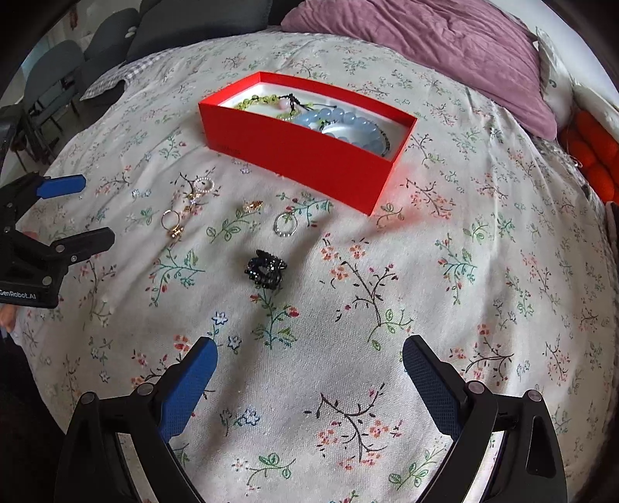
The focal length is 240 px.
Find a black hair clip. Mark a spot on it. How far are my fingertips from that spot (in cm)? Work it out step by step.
Where the fingertips would meet: pixel (312, 337), depth ≈ 12.9 cm
Black hair clip: pixel (265, 267), depth ≈ 15.0 cm
Ahead = object depth − fingertip depth = 15.0 − 12.9 = 2.1 cm
Right of the fingertips ≈ -3.0 cm
Down from the fingertips ≈ -3.9 cm
Total distance = √(ahead² + right² + down²) = √(2.1² + (-3.0)² + (-3.9)²) = 5.3 cm
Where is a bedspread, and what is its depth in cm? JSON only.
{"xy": [482, 252], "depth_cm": 17.4}
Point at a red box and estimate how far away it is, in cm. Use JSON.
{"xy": [332, 166], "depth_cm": 16.0}
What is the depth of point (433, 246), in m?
0.169
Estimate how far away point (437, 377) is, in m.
0.073
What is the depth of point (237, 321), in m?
0.143
